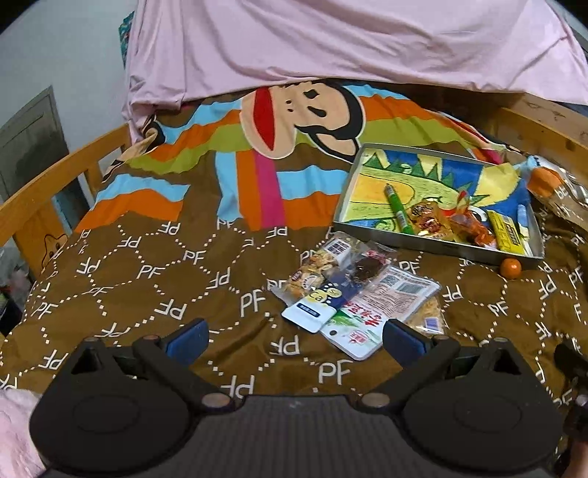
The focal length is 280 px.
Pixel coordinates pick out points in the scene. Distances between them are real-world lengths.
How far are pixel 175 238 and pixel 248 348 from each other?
0.733 ft

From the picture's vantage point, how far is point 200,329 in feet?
0.383

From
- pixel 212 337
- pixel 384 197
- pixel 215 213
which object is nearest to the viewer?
pixel 212 337

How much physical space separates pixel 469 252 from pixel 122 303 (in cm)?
45.8

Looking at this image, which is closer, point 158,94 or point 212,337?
point 212,337

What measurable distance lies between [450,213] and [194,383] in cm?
47.2

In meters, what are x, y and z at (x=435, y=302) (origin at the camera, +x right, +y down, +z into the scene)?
(0.165, 0.055, 0.290)

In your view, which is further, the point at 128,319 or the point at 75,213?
the point at 75,213

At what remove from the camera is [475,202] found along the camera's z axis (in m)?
0.426

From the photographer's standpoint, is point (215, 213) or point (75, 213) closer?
point (215, 213)

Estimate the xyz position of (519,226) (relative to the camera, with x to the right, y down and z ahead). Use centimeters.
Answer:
(38.3, -5.0, 35.0)

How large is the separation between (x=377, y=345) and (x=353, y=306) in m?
0.064

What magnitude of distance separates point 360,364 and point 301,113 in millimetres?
542

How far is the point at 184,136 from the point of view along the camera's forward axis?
598 mm

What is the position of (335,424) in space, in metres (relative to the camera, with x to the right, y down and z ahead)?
(0.009, 0.038, 0.053)

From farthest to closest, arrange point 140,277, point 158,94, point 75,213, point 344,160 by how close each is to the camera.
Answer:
point 75,213, point 158,94, point 344,160, point 140,277

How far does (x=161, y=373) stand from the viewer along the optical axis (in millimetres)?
68

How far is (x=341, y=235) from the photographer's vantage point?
15.21 inches

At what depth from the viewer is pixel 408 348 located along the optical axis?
100 mm

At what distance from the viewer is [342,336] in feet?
0.854

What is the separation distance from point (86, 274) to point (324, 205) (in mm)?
385

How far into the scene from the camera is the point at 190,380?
0.067m

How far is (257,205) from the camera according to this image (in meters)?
0.478
